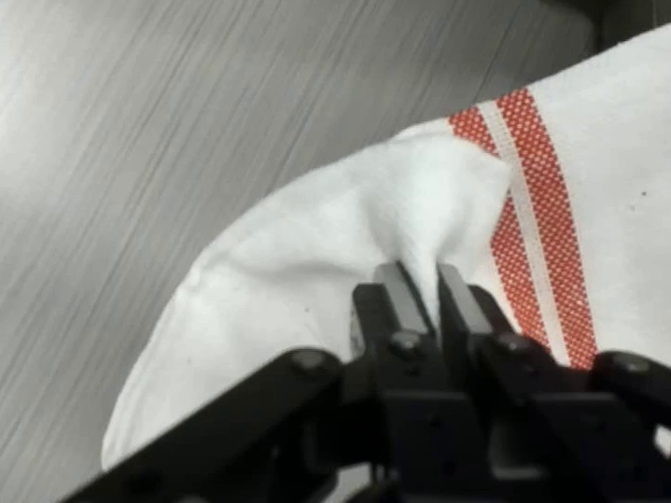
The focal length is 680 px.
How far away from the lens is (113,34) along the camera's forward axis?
0.687 feet

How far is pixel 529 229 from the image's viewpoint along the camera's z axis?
0.185 metres

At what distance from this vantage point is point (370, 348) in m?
0.138

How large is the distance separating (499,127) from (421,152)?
26mm

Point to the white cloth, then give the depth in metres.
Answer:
(270, 273), 0.170 metres

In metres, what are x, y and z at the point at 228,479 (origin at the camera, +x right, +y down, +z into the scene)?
(-0.015, 0.032, 0.097)

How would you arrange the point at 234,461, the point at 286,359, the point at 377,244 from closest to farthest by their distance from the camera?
the point at 234,461
the point at 286,359
the point at 377,244

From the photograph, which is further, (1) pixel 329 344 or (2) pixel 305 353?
(1) pixel 329 344

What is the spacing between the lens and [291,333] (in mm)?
170

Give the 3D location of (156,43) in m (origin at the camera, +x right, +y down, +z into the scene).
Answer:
(-0.057, -0.067, 0.214)

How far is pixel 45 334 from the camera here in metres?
0.204

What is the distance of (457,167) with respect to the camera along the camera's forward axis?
0.550 ft

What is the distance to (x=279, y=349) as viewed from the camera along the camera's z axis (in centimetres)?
17.0

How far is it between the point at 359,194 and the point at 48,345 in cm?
11.0

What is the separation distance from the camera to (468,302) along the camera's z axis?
0.151m

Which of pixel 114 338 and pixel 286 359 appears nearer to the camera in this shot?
pixel 286 359

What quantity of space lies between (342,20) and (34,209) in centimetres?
12.1
